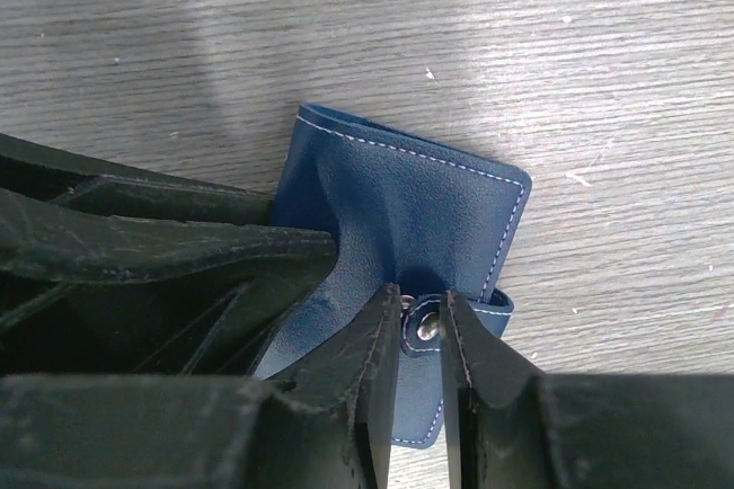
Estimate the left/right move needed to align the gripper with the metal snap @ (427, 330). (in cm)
right by 0.3
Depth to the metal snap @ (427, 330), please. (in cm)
15.7
